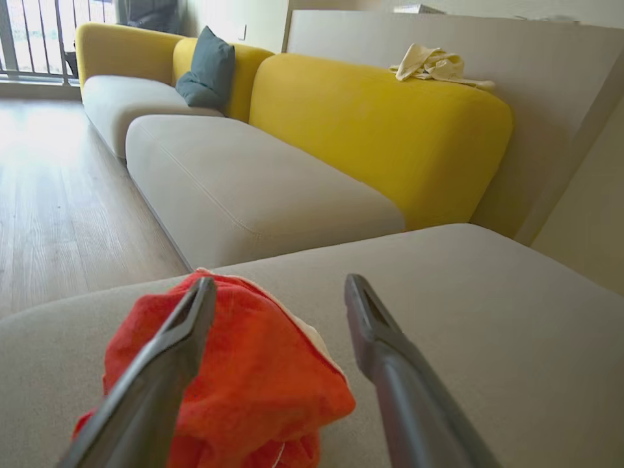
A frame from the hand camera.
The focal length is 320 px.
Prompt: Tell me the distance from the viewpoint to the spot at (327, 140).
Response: About 1125 millimeters.

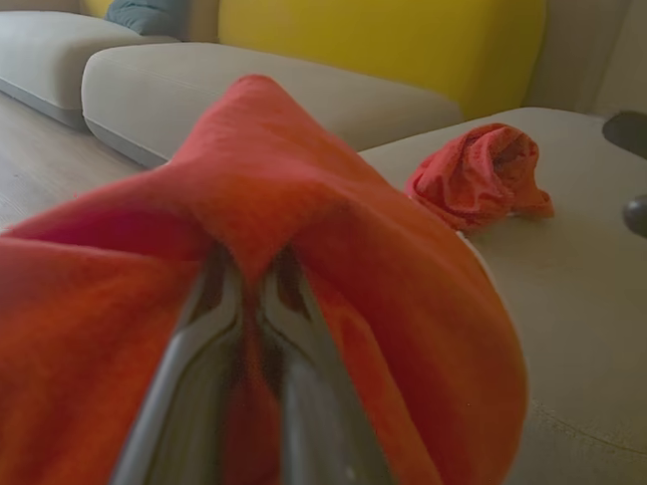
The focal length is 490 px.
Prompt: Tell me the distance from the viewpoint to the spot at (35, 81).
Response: About 1618 millimeters.

